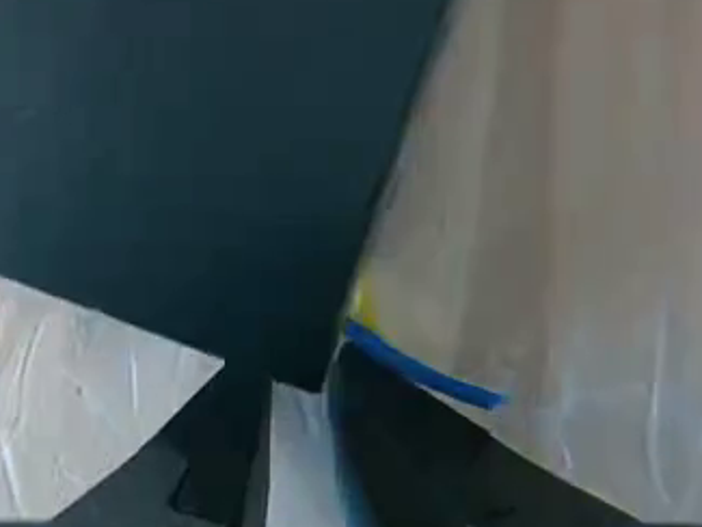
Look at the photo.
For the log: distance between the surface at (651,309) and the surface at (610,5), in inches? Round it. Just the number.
2
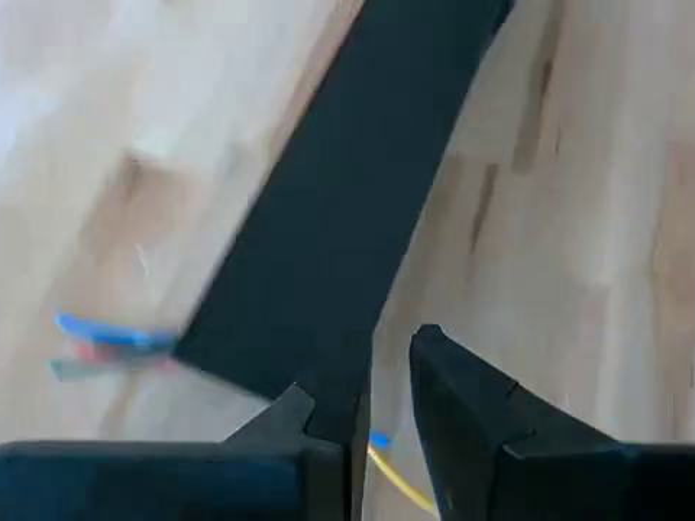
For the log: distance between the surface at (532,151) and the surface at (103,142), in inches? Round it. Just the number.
8
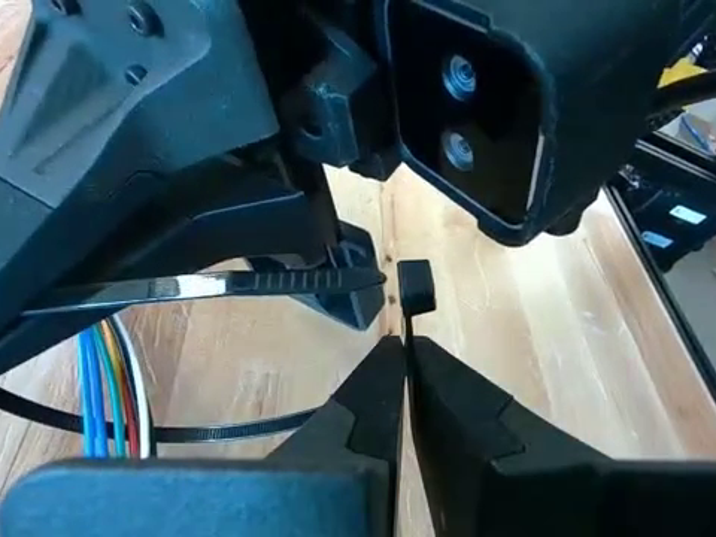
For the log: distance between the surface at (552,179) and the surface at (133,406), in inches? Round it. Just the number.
6
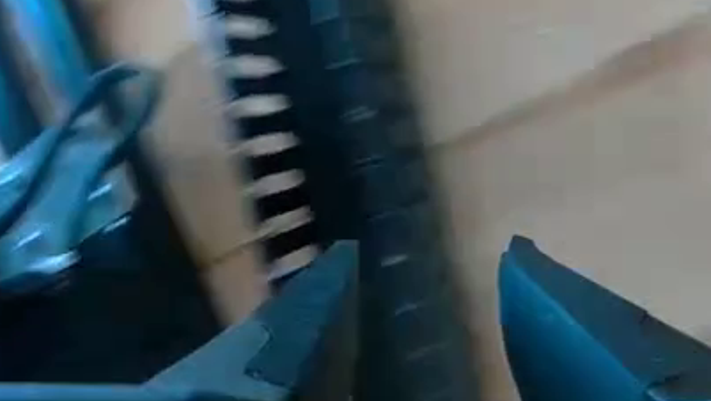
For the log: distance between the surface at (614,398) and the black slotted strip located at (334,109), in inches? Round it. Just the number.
6
